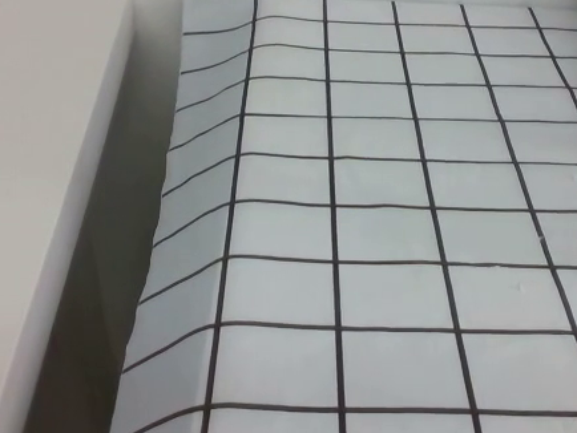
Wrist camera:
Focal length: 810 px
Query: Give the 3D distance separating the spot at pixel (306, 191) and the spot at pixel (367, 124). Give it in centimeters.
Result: 7.5 centimeters or so.
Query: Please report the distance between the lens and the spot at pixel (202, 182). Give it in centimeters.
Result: 41.5 centimeters or so.
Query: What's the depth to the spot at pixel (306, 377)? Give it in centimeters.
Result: The camera is 31.2 centimeters from the spot at pixel (306, 377).
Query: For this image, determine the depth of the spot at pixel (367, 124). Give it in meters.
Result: Its depth is about 0.457 meters.
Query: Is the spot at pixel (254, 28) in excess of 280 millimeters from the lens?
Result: Yes.
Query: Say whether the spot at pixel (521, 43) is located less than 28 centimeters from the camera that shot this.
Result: No.
